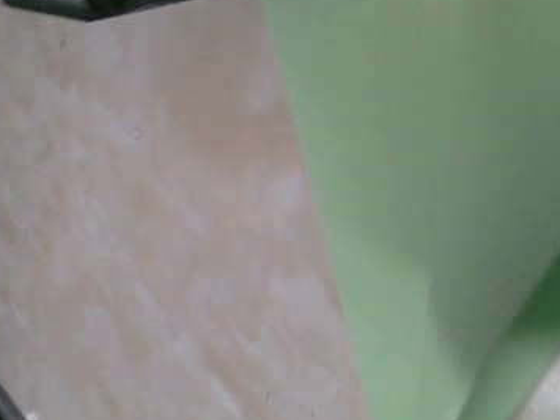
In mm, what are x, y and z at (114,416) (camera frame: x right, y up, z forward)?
(-65, -81, 237)

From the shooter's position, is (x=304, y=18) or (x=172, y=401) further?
(x=172, y=401)

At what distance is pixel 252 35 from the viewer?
15.8 centimetres

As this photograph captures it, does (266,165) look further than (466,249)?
Yes

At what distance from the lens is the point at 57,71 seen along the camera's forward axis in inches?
9.19

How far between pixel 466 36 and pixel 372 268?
0.170ft

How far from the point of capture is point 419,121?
127 millimetres

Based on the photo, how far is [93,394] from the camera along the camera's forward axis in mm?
247

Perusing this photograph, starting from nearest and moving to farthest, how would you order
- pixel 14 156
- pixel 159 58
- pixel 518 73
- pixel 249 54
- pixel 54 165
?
pixel 518 73 → pixel 249 54 → pixel 159 58 → pixel 54 165 → pixel 14 156

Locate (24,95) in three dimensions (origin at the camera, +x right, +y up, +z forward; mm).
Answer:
(-109, 49, 258)

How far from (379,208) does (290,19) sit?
5.0 cm

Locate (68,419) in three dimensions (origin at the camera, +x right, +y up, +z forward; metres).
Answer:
(-0.095, -0.094, 0.268)

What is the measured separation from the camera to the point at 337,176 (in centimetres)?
14.4

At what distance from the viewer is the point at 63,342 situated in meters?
0.262

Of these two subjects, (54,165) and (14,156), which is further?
(14,156)

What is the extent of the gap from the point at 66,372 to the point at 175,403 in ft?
0.275

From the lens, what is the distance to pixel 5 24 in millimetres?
262

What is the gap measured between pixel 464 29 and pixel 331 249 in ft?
0.185

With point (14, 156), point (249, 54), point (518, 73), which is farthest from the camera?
point (14, 156)

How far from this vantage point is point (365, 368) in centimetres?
14.4

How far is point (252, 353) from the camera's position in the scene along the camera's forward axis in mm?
172

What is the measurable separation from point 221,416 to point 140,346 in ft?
0.148

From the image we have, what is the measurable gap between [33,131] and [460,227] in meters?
0.195
